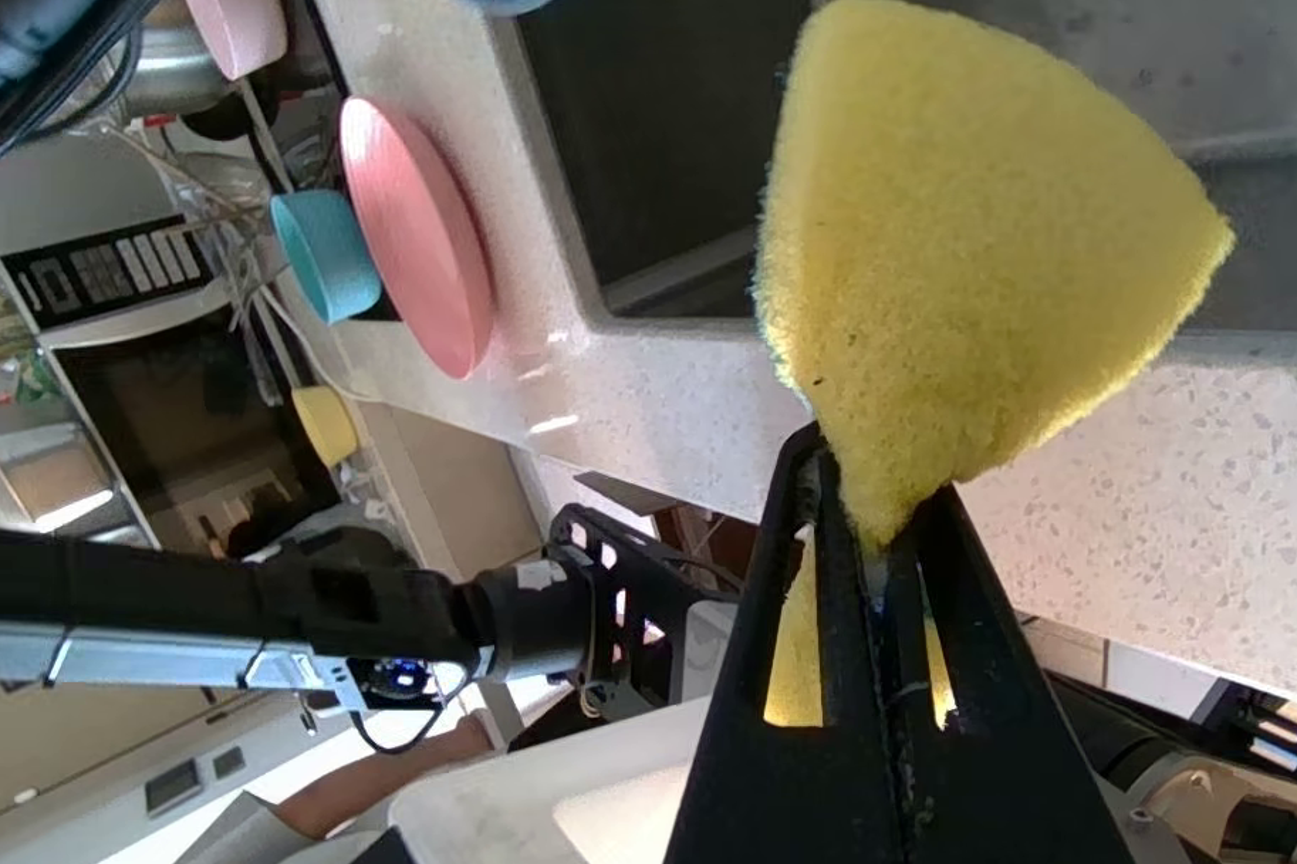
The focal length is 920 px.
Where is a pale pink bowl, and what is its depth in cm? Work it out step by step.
Position in the image: (416, 223)
Edge pixels: (370, 101), (471, 370)
Apparent size = √((471 − 370)² + (370 − 101)²) = 287 px
Real size ≈ 19.1 cm
Depth = focal length × real size ÷ apparent size = 920 × 19.1 ÷ 287 = 61.2 cm
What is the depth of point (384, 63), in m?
0.645
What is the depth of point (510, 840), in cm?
36.3
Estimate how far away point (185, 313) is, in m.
1.330
